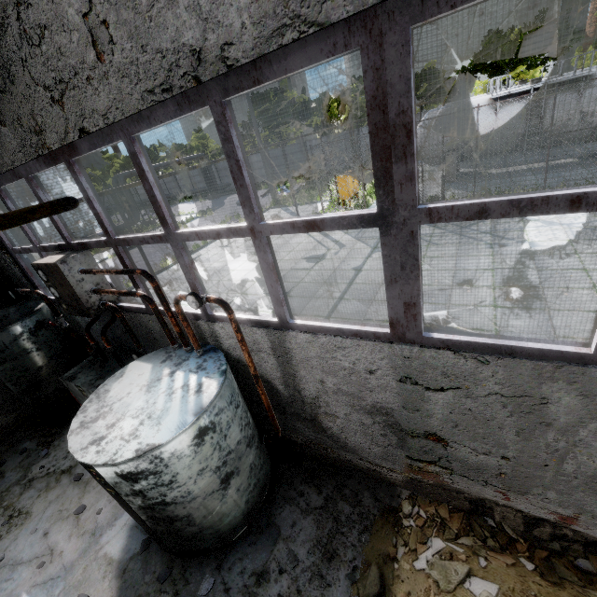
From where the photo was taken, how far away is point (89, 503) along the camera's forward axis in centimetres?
511

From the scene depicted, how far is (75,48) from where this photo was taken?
9.18 feet

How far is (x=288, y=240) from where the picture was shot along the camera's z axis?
51.7ft

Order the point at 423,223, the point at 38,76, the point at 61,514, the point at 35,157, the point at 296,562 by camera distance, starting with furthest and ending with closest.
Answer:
the point at 61,514, the point at 35,157, the point at 296,562, the point at 38,76, the point at 423,223

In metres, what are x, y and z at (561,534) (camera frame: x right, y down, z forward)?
(2.86, 2.57, 3.25)

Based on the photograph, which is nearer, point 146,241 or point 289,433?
point 146,241

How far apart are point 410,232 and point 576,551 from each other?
4.00 m

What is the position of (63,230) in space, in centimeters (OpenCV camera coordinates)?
(-382, -110, 486)

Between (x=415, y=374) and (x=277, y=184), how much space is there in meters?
34.3

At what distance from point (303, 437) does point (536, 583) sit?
2.93 metres

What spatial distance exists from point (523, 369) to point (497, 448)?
110 centimetres

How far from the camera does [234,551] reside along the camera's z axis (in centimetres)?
400

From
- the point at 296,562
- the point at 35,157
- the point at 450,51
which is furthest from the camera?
the point at 450,51

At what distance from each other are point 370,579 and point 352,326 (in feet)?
9.71

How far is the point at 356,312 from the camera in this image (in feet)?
27.6

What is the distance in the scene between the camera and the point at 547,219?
422 inches

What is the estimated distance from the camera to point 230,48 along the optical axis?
2178 mm

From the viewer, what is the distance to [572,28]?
1009 inches

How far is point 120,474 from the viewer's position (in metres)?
3.11

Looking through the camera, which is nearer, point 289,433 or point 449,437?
point 449,437

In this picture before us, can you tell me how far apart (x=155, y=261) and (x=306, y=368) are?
17.3m

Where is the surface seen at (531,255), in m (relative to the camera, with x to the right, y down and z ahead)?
(6.94, -1.29, 8.90)

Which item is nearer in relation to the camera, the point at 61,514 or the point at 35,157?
the point at 35,157
